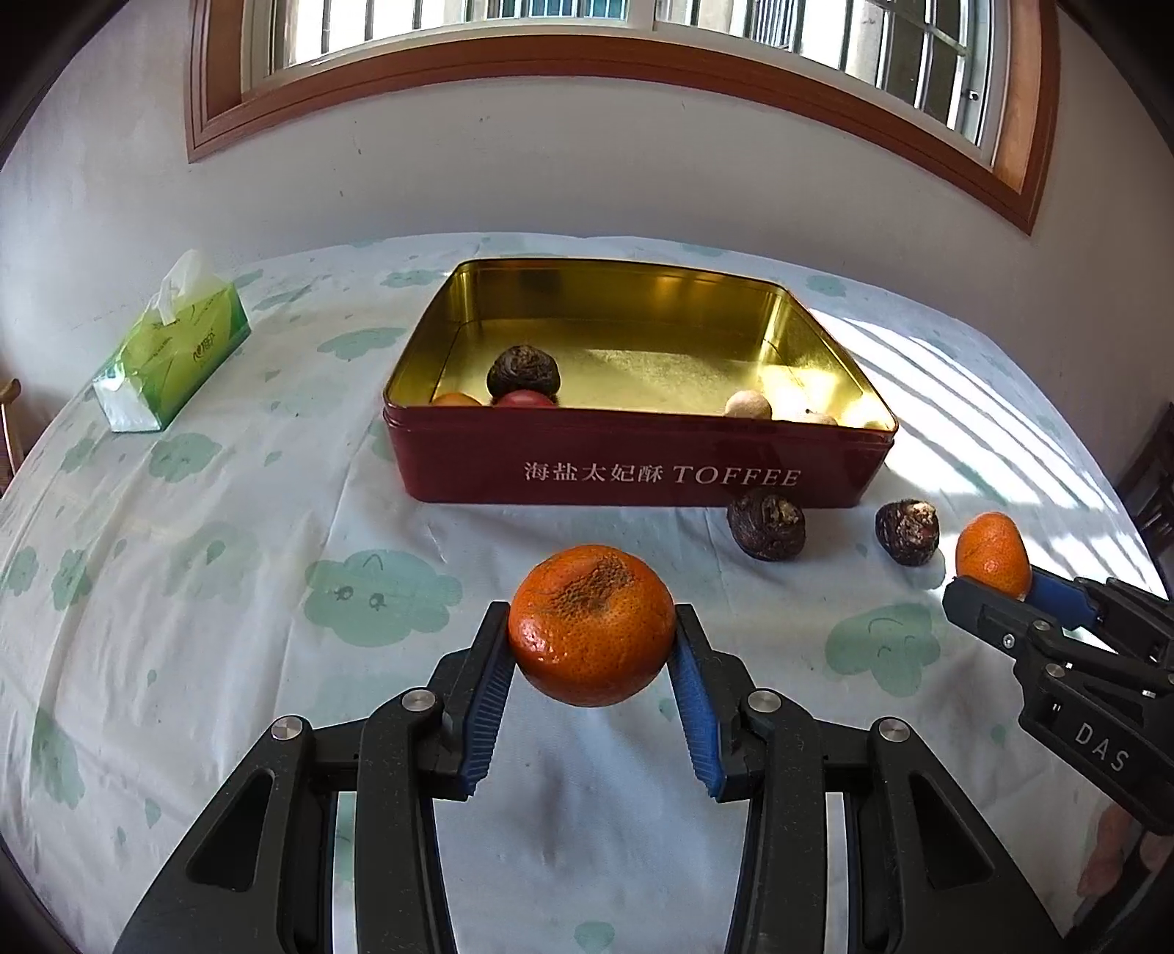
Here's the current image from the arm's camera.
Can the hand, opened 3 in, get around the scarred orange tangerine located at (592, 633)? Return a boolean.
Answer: True
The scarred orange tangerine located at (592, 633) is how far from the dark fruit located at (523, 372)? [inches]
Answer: 6.4 in
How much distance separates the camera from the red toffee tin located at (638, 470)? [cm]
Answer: 18.3 cm
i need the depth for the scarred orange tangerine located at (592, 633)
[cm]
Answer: 9.7 cm
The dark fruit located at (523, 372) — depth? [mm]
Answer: 225 mm
